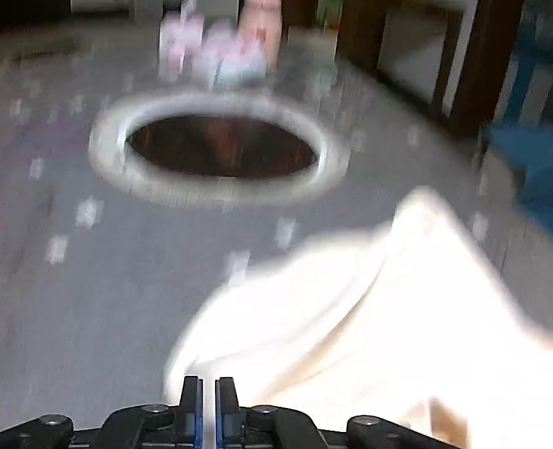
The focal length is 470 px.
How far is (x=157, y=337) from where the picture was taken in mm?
310

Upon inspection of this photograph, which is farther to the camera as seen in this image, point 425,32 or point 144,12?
point 144,12

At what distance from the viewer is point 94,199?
17.28 inches

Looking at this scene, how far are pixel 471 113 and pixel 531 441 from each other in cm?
261.0

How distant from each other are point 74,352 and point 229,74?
0.563 meters

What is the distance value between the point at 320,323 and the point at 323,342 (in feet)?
0.047

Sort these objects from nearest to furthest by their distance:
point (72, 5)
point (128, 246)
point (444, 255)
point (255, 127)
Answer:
point (128, 246)
point (444, 255)
point (255, 127)
point (72, 5)

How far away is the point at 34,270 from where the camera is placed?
343 mm

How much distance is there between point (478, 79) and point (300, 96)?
2090mm

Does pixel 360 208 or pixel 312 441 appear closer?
pixel 312 441

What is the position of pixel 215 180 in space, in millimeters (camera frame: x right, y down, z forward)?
(-65, -48, 502)

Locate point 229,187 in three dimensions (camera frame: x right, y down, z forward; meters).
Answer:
(-0.049, -0.039, 0.492)

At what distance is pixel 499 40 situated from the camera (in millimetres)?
2302

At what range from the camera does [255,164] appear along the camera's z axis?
0.544m

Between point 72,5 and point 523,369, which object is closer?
point 523,369

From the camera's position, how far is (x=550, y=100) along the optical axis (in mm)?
3066

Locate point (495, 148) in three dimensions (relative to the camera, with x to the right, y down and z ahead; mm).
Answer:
(661, -238, 1290)

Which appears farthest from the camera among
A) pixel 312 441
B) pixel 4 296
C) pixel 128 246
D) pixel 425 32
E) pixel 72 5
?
pixel 72 5

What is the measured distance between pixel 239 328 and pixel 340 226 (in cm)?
18.7

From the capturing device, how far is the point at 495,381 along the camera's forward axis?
0.309 m

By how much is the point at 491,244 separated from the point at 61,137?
1.736 feet

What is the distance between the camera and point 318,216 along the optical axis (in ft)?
1.537

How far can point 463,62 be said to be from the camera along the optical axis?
242.9cm
